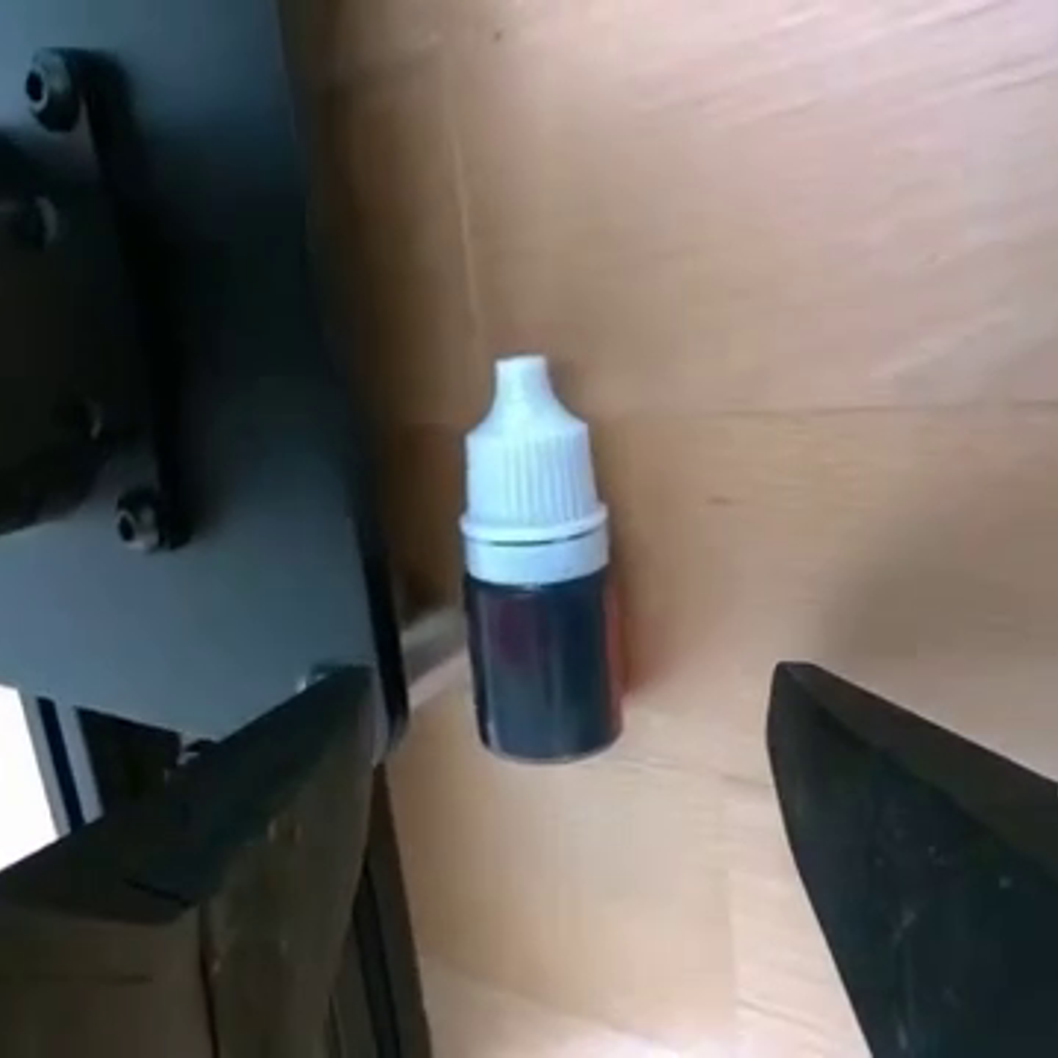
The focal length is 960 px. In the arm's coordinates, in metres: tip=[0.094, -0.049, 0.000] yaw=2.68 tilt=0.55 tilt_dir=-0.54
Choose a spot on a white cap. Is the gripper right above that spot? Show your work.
White cap: at (530, 474)
Spot straight below the gripper: (570, 681)
Gap right in the image: about -0.008 m
Gap up in the image: about 0.024 m
Image right, in the arm's axes = (cos(yaw), sin(yaw)) = (cos(2.68), sin(2.68)) = (-0.895, 0.445)
Image up, in the arm's axes = (-sin(yaw), cos(yaw)) = (-0.445, -0.895)
Move = gap right * image right + gap up * image up = -0.008 * (-0.895, 0.445) + 0.024 * (-0.445, -0.895) = (-0.004, -0.025) m
Target = tip + move = (0.094, -0.049) + (-0.004, -0.025) = (0.090, -0.074) m
Distance to move = sqrt((-0.004)^2 + (-0.025)^2) = 0.025 m
Lined up (within 0.02 m)? 0.025 >= 0.02, so no
